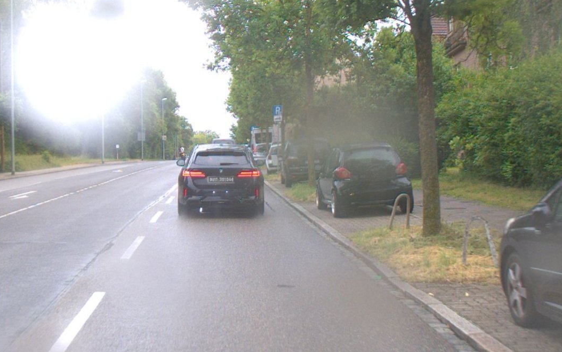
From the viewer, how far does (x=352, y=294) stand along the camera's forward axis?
29.6ft

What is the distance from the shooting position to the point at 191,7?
2477cm

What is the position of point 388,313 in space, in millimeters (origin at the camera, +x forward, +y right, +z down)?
(8063, 989, 1198)

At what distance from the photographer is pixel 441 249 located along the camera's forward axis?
11.4 m

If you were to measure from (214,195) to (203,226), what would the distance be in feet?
4.32

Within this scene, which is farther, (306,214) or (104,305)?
(306,214)

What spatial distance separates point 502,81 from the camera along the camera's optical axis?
2214cm

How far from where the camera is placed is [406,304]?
337 inches

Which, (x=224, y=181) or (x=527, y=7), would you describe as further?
(x=527, y=7)

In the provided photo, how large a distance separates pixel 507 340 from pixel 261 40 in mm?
18350

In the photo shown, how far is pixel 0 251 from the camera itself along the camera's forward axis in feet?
40.2

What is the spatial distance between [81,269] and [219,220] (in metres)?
7.07

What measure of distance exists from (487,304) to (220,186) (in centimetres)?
988

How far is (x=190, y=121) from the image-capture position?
697 inches

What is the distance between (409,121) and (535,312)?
24606mm

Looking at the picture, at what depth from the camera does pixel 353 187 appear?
18.0m

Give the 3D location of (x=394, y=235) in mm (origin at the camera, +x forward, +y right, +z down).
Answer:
(13273, 1726, 859)

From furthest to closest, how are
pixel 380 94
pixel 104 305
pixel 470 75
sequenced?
pixel 380 94
pixel 470 75
pixel 104 305

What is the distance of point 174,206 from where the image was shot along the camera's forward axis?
2163 centimetres

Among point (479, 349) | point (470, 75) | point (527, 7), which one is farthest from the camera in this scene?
point (470, 75)

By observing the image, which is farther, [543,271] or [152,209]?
[152,209]

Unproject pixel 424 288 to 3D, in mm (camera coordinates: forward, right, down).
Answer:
(9333, 1516, 1134)

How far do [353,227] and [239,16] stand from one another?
9.74m
